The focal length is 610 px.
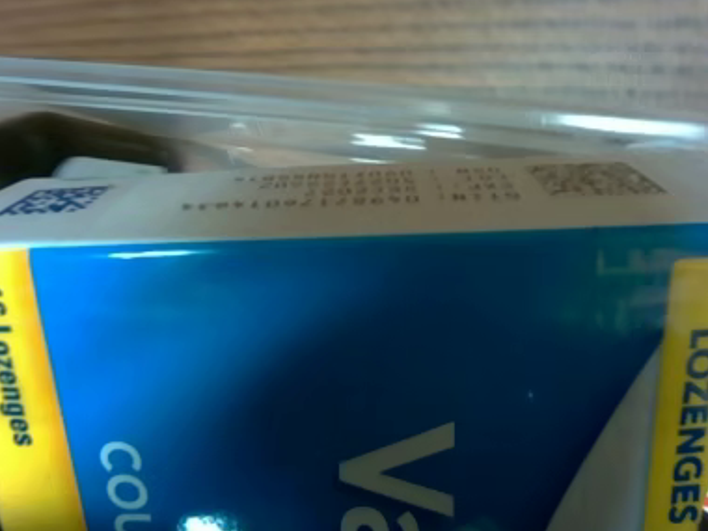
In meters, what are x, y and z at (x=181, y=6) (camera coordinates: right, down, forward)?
(-0.066, -0.099, 0.229)

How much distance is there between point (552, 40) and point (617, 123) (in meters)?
0.035

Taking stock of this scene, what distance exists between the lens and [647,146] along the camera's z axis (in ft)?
0.646

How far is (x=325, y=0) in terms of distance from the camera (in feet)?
0.709

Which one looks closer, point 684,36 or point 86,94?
point 684,36

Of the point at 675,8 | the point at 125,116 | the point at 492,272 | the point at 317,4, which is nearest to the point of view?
the point at 492,272

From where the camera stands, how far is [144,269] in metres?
0.048

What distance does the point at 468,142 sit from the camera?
0.209 m

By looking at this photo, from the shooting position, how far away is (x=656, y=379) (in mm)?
51

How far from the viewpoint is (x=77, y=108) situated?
0.799 ft

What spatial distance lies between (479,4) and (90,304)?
0.191 metres

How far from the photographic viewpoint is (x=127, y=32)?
235 mm

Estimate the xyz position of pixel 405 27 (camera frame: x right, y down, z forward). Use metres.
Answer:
(0.018, -0.083, 0.210)

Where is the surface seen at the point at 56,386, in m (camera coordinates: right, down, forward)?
(-0.026, 0.011, 0.052)

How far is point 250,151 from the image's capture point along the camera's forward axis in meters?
0.228

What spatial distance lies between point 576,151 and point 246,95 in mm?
120

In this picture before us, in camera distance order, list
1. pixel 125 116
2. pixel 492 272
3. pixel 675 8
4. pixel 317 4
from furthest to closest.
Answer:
1. pixel 125 116
2. pixel 317 4
3. pixel 675 8
4. pixel 492 272

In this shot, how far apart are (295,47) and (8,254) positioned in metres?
0.189

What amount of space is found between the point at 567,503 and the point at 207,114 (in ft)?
0.677

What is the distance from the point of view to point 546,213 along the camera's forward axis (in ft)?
0.164

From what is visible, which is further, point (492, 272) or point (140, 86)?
point (140, 86)

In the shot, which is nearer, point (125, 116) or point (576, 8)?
point (576, 8)

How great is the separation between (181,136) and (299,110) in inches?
1.92
